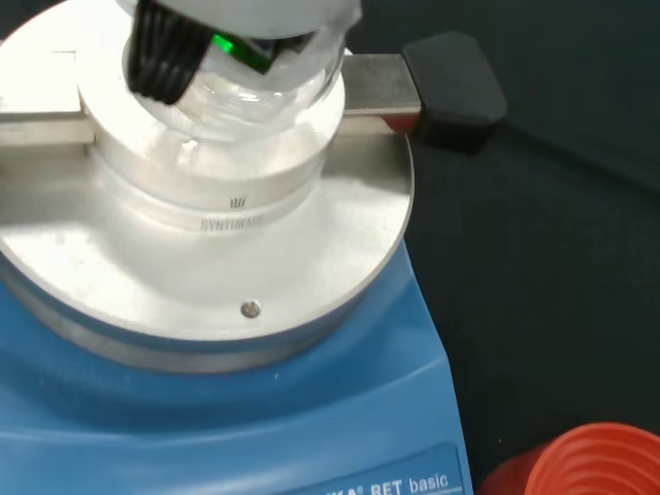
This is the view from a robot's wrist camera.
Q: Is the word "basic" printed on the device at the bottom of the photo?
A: Yes, the word "basic" is printed on it.
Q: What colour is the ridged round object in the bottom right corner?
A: The ridged round object is red.
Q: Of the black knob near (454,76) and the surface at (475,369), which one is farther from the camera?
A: the surface at (475,369)
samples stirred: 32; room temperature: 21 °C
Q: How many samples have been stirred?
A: 32 samples
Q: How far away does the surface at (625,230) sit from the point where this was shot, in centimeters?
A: 36.8 cm
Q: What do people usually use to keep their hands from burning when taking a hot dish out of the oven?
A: Oven mitts
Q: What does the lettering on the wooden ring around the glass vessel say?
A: The ring around the glass vessel is metal, not wooden, and its lettering appears to read SYNTHWARE.
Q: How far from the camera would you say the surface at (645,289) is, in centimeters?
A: 35.0 cm
